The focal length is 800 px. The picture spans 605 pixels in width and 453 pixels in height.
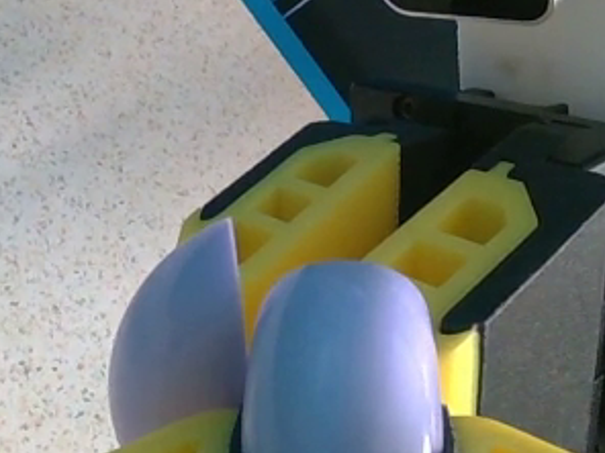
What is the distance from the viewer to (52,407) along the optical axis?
346mm

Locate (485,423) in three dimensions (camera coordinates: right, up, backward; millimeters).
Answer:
(20, -21, -86)

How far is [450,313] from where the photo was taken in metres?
0.108

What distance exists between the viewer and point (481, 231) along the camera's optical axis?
0.421 ft

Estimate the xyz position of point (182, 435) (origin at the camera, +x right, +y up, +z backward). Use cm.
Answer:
(-1.2, -2.2, -8.6)

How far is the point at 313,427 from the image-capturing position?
0.236 ft

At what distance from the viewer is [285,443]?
0.237 feet

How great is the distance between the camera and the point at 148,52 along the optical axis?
518 mm

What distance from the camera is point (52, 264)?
14.96 inches

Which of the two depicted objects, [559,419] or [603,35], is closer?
[559,419]

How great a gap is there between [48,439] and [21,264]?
8.0 centimetres

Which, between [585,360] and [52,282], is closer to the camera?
[585,360]

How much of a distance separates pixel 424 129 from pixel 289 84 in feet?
1.635

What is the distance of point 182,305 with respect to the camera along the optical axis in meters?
0.099

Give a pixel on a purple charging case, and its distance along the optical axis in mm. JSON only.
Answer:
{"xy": [336, 358], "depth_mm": 75}

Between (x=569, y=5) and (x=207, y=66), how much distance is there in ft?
1.429

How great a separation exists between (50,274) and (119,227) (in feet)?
0.186

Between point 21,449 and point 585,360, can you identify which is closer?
point 585,360
